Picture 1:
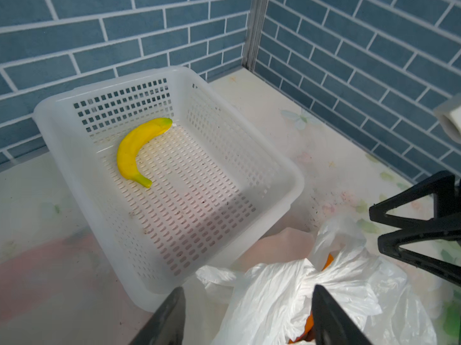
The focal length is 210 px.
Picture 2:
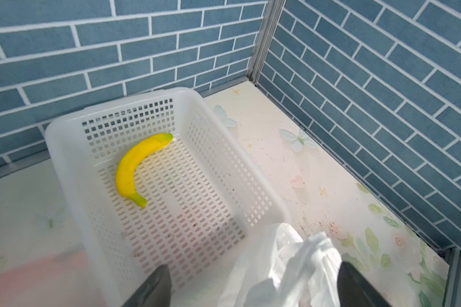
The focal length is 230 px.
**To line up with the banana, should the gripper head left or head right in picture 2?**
left

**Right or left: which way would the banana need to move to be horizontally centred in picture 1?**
right

